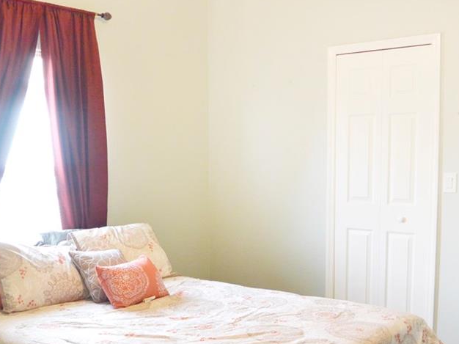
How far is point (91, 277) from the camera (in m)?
3.386
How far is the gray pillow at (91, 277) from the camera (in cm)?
346.1
